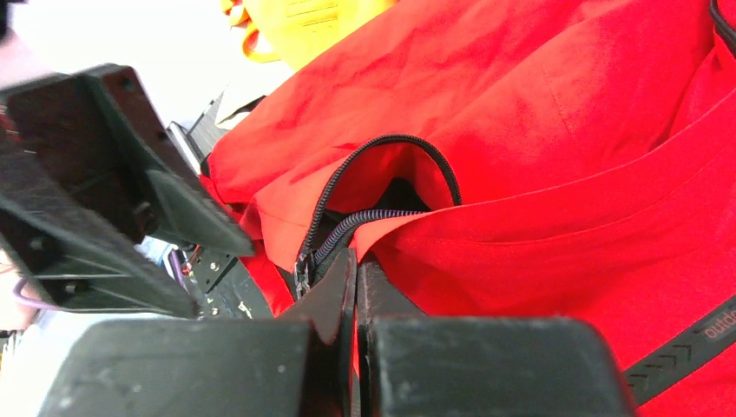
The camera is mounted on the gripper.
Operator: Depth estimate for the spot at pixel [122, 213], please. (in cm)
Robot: 21.2cm.
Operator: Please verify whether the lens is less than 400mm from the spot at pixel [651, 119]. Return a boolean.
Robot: true
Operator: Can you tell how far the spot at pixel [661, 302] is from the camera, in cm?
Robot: 18.2cm, roughly.
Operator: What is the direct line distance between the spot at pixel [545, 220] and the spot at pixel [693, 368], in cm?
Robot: Roughly 10.1cm.
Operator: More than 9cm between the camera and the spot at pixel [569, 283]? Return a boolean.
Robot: true
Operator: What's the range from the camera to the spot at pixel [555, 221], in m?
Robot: Approximately 0.162m.
